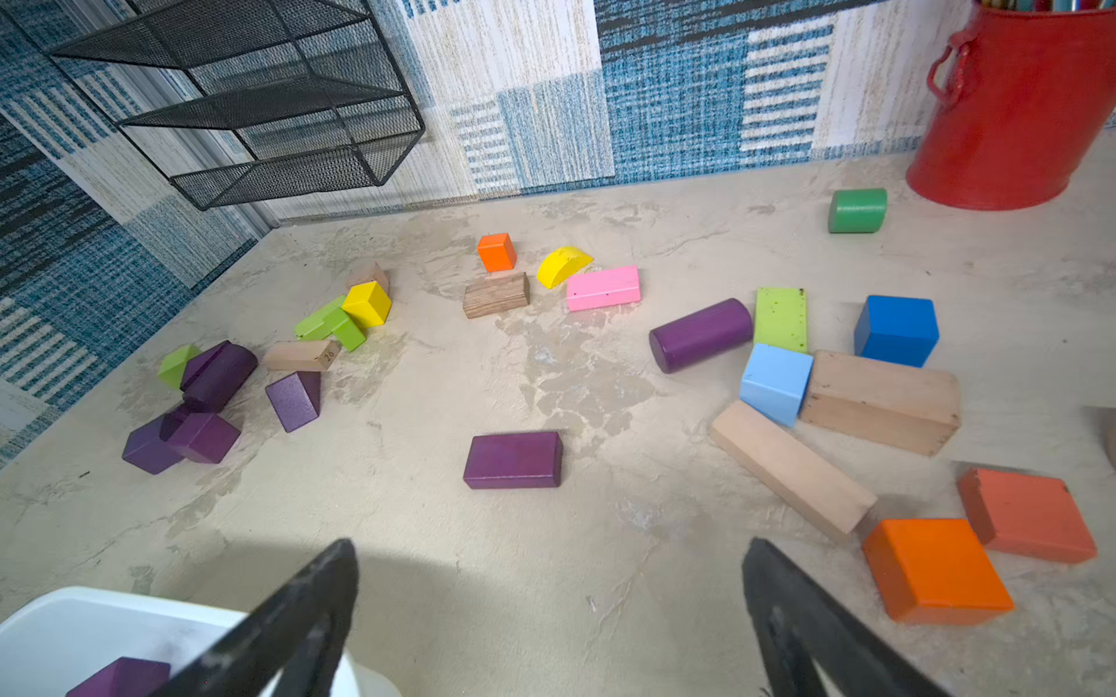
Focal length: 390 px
In real life, the purple bar is about six centimetres long.
From where the picture was taken, the purple bar is about twenty-four centimetres away.
The distance separating the purple cylinder located at (700, 335) and the purple bar located at (514, 460) is roughly fourteen centimetres.
